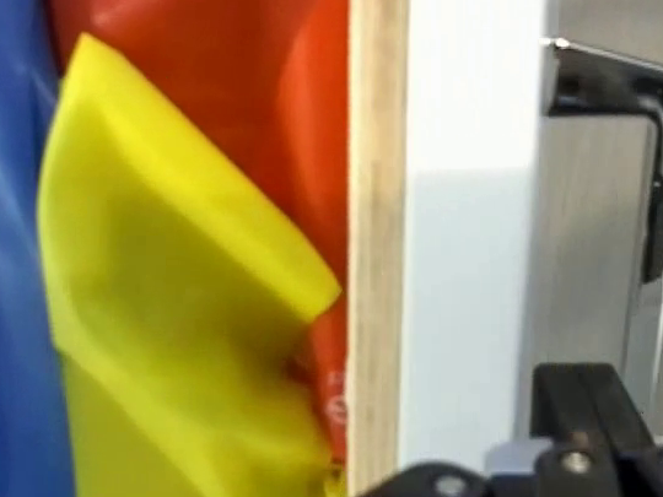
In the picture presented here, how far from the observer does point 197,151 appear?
173mm

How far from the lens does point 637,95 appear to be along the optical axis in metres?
0.198

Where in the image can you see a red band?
[193, 43]

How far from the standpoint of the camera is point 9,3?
0.169 m

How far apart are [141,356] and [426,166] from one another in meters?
0.077

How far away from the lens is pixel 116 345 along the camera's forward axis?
0.180 meters

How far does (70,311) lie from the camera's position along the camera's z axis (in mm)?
177

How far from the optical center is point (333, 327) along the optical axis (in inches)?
7.33

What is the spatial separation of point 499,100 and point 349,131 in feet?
0.136

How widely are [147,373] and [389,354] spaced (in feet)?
0.190

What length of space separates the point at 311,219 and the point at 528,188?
0.054 m

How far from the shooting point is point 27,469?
7.45 inches

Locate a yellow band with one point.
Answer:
(168, 349)

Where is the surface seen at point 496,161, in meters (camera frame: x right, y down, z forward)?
(0.025, -0.013, 0.135)

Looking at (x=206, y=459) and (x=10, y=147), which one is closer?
(x=10, y=147)

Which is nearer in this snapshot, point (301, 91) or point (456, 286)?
point (456, 286)

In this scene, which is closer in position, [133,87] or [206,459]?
[133,87]

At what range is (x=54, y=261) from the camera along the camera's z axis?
175 mm

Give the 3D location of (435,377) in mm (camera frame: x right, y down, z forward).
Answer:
(17, 21, 144)
